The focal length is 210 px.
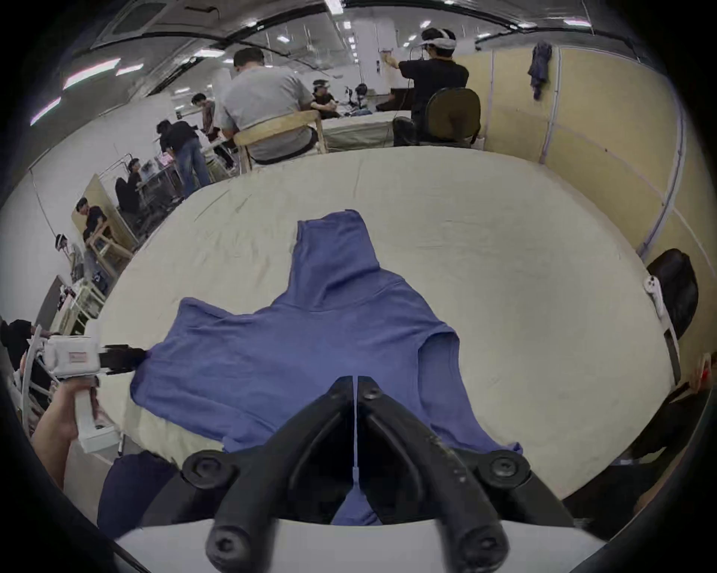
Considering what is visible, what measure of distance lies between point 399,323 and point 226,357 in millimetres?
269

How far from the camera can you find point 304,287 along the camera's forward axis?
34.0cm

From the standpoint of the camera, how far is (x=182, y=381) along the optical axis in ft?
0.811

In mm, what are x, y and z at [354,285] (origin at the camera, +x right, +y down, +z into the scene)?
(-5, -2, 336)

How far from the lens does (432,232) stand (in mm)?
413

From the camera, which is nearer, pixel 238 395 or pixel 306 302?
pixel 238 395

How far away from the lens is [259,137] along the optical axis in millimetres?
919

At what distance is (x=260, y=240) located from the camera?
47.1 cm

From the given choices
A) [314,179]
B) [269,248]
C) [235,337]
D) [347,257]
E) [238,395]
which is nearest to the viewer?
[238,395]

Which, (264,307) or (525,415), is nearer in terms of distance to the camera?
(525,415)

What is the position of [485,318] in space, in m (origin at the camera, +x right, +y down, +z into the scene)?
(0.189, 0.046, 0.278)

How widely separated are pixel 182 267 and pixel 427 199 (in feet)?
2.282

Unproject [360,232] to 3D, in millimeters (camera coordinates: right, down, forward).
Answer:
(5, -109, 418)

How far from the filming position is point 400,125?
4.581ft

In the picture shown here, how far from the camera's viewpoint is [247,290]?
371 mm

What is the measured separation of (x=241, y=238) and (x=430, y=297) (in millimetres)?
476

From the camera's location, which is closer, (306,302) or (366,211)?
(306,302)

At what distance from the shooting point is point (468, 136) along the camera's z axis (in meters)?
1.182

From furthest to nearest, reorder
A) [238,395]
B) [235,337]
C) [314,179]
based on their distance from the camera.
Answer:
[314,179] > [235,337] > [238,395]

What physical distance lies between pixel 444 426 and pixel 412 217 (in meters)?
0.410

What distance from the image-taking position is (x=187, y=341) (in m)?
0.296

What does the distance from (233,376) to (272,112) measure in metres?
1.280

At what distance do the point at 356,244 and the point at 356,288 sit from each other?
0.102 metres
